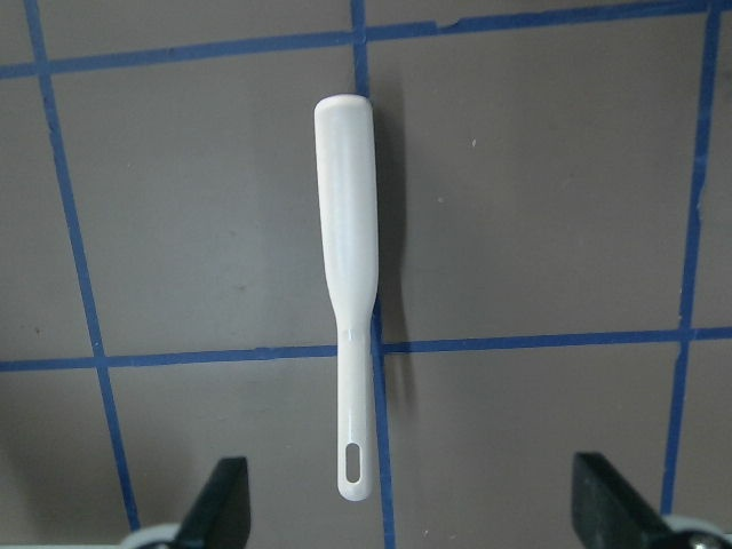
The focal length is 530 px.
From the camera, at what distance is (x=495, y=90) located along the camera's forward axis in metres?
0.382

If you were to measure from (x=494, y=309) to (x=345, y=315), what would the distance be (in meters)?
0.128

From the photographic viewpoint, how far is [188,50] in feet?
1.270

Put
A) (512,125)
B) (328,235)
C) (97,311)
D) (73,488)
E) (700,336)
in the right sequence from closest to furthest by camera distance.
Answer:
(328,235), (512,125), (700,336), (97,311), (73,488)

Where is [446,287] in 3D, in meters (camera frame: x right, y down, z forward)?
(0.059, 0.013, 0.422)

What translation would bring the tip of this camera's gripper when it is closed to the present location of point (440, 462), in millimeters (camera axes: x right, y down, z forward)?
(48, 107, 301)

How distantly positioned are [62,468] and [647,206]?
1.815ft

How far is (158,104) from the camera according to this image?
39.9 centimetres

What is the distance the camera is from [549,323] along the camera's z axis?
1.391 ft

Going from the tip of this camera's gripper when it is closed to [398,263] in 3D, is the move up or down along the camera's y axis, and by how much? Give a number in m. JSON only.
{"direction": "up", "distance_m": 0.066}

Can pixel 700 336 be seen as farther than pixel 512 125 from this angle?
Yes

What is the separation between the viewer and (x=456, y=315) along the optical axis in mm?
427

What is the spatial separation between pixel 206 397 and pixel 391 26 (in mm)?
335

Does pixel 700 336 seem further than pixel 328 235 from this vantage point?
Yes

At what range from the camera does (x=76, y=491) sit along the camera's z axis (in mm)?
492

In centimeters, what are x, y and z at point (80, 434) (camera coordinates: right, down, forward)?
(-26.4, 14.8, 47.7)

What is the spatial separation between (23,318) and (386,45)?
377 millimetres

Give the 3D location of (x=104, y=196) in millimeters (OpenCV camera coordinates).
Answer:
(-214, -59, 420)

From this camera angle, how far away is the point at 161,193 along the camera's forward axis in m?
0.417

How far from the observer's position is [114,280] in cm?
43.8

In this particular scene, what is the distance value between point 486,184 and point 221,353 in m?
0.258

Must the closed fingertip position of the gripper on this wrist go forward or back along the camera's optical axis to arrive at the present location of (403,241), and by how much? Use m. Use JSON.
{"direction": "forward", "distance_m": 0.255}

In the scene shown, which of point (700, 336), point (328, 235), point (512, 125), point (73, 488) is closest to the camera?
point (328, 235)

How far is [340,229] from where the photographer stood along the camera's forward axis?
1.177 ft

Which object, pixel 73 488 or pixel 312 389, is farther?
pixel 73 488

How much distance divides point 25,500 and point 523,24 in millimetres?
599

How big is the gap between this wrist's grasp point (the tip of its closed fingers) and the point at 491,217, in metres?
0.278
